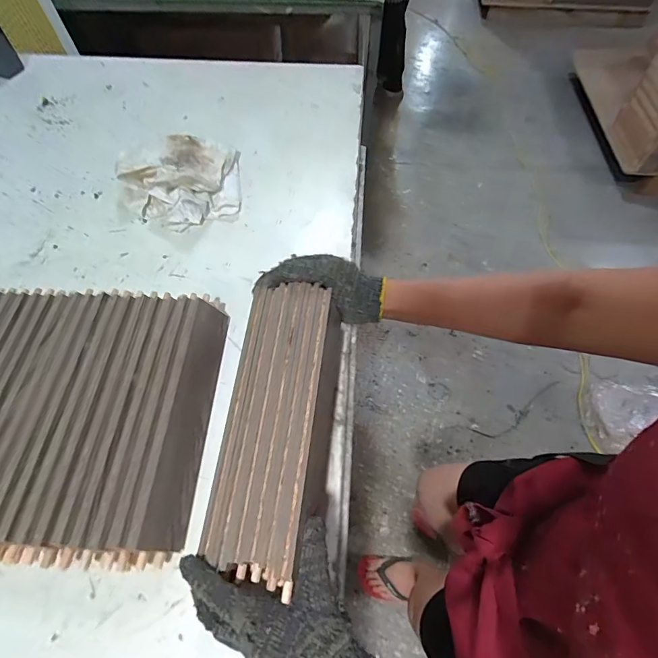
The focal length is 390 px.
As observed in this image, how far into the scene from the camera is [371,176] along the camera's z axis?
83.97 inches

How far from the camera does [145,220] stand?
25.72 inches

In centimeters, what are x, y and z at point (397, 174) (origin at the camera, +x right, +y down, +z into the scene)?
(37.5, -84.4, 212.6)

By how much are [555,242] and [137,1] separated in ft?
6.66

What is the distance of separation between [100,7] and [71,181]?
101.3 centimetres

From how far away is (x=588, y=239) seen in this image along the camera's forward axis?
1.96 meters

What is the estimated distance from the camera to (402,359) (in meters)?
1.49

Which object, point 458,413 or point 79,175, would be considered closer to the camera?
point 79,175

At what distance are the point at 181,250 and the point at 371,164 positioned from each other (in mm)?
1794

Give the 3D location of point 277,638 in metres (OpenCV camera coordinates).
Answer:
(-0.041, 0.243, 0.305)

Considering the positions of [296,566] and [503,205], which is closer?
[296,566]

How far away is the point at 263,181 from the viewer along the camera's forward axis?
70.8cm

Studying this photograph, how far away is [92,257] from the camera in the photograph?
2.012 ft

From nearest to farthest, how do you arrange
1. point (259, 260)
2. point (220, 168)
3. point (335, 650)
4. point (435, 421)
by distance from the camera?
point (335, 650) → point (259, 260) → point (220, 168) → point (435, 421)

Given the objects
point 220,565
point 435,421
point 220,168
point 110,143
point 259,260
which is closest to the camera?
point 220,565

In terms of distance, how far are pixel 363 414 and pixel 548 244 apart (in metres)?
1.38

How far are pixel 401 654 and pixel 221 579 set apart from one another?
3.368ft

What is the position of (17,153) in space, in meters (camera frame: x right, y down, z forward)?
(-0.595, -0.336, 0.742)

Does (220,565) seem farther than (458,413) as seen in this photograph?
No

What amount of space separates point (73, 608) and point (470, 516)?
49.8 centimetres

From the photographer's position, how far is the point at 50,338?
47.0 cm

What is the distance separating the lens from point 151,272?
601mm

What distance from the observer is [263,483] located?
14.34 inches
